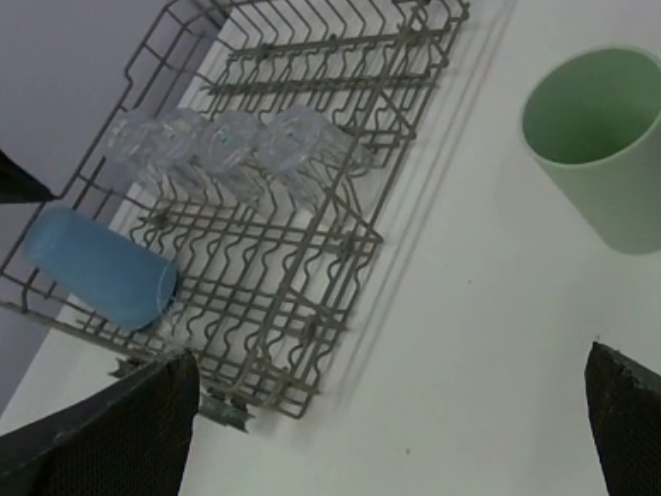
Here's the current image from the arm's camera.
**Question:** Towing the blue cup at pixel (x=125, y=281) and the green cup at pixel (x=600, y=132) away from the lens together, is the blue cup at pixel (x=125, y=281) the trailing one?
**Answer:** no

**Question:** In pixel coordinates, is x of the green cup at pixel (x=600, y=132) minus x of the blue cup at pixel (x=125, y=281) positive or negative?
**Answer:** positive

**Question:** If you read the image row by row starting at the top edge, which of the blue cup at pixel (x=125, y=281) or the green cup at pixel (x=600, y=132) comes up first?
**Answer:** the green cup

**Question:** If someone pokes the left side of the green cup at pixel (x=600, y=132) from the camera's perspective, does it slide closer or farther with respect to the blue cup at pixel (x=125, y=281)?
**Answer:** farther

